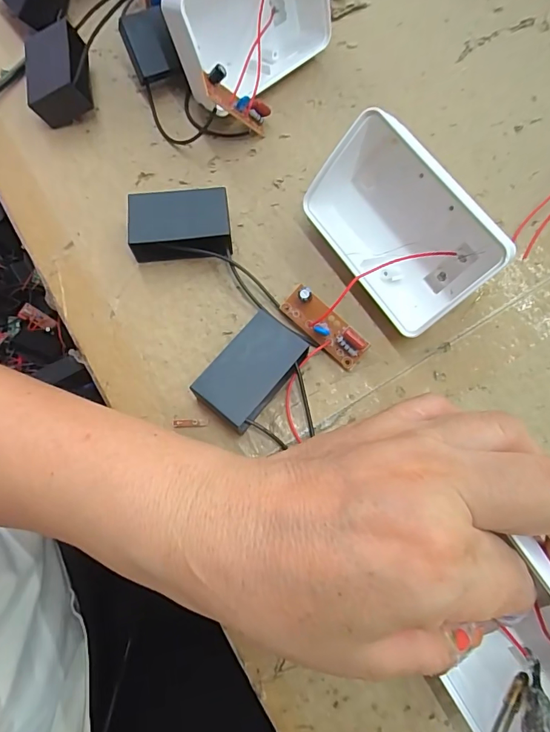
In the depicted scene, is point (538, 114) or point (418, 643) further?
point (538, 114)

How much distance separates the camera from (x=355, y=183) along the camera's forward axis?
0.214 meters

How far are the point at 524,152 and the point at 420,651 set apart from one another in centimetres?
25.9

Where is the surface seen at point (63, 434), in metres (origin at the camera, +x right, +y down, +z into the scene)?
(-0.075, 0.024, 0.149)

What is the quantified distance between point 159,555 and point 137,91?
253mm

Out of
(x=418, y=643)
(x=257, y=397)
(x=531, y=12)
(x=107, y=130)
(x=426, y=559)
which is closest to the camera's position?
(x=426, y=559)

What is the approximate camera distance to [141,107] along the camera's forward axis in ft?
0.797

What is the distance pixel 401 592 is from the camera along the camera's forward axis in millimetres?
106

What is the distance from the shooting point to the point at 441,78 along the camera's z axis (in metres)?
0.255

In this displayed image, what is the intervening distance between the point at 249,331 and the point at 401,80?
192 millimetres

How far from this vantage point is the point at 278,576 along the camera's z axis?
0.117m

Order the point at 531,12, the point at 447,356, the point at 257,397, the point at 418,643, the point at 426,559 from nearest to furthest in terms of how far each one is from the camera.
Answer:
the point at 426,559, the point at 418,643, the point at 257,397, the point at 447,356, the point at 531,12

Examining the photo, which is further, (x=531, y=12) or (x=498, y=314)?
(x=531, y=12)

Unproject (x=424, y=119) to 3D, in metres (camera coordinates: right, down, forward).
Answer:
(0.087, -0.144, 0.244)

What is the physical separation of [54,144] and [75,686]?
34.4 cm

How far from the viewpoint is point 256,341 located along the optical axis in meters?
0.186

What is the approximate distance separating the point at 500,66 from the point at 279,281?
0.204 metres

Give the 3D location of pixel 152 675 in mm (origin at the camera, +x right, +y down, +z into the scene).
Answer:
(-94, 239, 323)

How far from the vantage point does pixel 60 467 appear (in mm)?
142

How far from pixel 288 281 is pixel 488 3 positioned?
0.801ft

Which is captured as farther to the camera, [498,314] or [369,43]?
[369,43]

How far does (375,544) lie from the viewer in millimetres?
111

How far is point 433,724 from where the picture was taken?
16.2 centimetres
